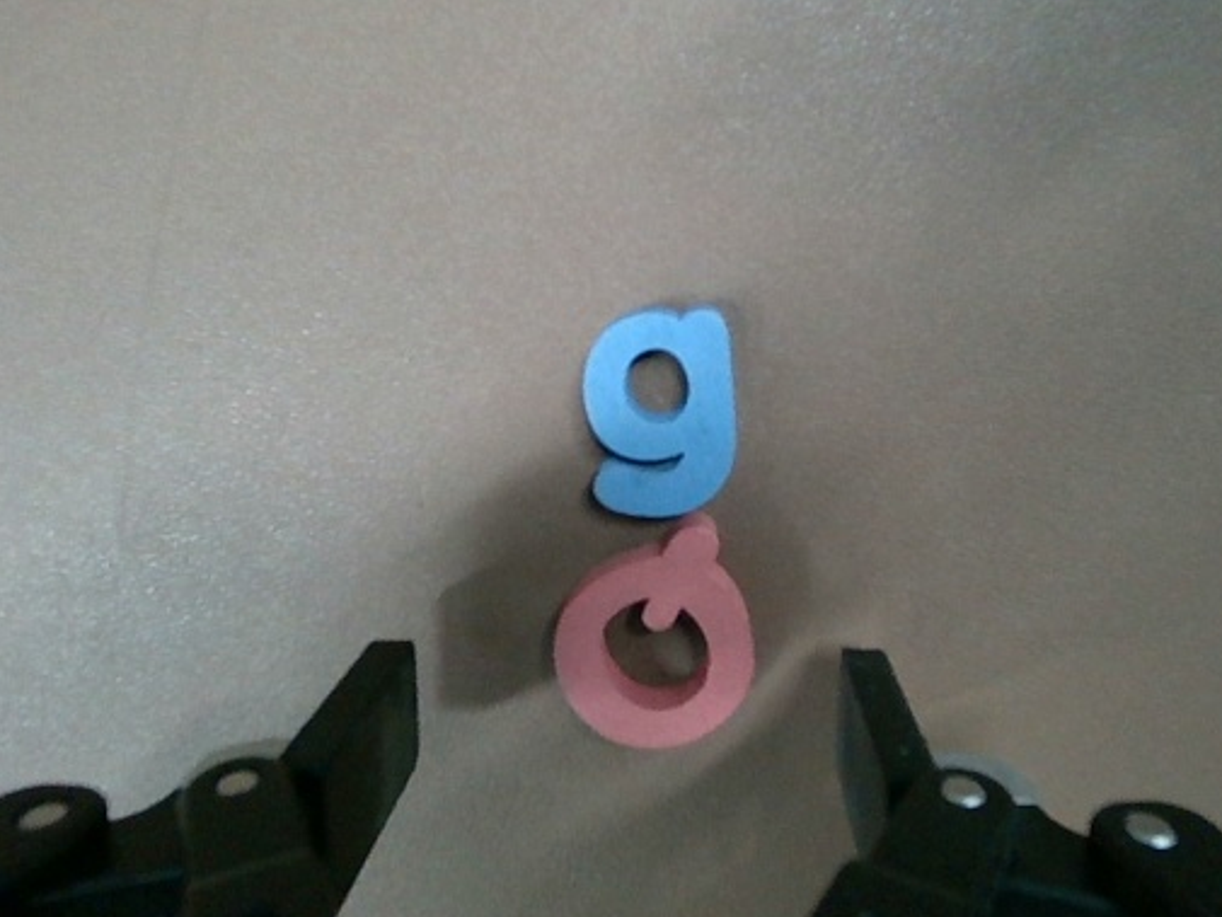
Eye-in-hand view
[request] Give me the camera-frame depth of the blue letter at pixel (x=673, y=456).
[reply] Roughly 150 mm.
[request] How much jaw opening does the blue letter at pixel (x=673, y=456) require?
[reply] Roughly 23 mm.
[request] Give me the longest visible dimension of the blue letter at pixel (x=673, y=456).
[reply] Roughly 33 mm.
